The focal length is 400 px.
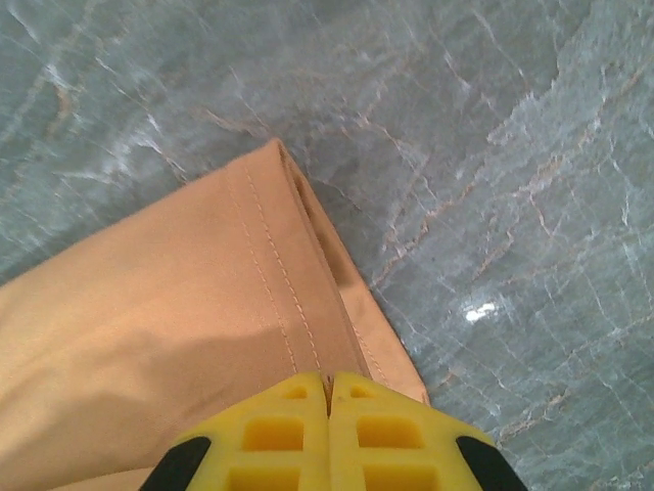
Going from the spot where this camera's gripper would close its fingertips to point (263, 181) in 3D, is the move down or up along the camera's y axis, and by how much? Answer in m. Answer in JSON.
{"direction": "up", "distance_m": 0.054}

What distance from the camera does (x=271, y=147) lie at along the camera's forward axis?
0.125 m

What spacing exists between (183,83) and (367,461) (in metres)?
0.117

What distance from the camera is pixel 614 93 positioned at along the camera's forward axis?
13.0 cm

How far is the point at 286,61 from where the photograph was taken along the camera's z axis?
0.407 feet

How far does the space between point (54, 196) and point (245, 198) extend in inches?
2.55

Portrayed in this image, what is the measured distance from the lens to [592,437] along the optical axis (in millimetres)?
161

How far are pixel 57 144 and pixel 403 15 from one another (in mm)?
117

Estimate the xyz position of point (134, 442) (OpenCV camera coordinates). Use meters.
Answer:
(-0.074, 0.075, 0.148)

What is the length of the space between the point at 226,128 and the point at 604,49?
0.406 feet

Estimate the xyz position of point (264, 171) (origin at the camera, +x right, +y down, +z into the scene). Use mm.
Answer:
(-21, -22, 123)

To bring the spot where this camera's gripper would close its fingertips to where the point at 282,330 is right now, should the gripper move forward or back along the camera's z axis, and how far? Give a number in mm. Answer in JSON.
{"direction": "forward", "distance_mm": 34}

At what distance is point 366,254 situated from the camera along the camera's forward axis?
140 millimetres

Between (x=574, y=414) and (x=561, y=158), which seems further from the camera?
(x=574, y=414)

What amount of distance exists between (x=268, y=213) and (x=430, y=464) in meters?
0.085

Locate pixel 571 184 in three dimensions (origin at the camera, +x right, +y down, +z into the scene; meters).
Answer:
(0.083, -0.020, 0.137)

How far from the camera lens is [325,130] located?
12.9cm

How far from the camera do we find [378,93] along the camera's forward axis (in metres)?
0.127

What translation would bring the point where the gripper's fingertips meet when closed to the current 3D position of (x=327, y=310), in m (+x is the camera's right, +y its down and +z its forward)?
(-0.001, -0.015, 0.026)

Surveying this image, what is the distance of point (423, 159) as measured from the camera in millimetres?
133

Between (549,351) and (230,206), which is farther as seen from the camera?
(549,351)

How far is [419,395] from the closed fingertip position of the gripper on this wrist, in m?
0.071

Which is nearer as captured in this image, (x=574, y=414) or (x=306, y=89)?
(x=306, y=89)

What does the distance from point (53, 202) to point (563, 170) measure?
0.563 ft

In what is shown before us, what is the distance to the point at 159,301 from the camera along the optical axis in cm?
13.4
